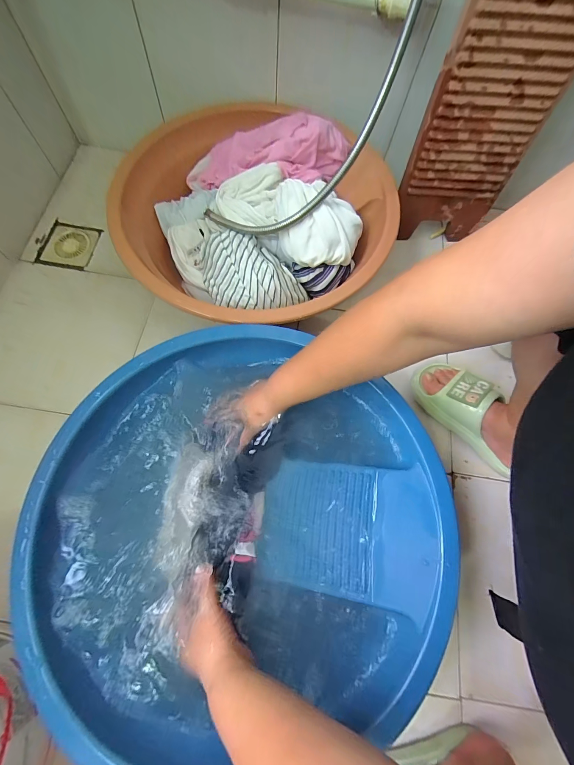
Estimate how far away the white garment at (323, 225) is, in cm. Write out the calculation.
Edges: (318, 180), (318, 266)
Physical size ≈ 14.4 cm
Size in the image = 266 − 180 = 86 px
Focal length ≈ 310 px
Depth = focal length × physical size / size in the image = 310 × 14.4 / 86 = 51.9 cm
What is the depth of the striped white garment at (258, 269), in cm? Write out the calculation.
Edges: (203, 282), (299, 282)
Physical size ≈ 16.5 cm
Size in the image = 299 − 203 = 96 px
Depth = focal length × physical size / size in the image = 310 × 16.5 / 96 = 53.3 cm
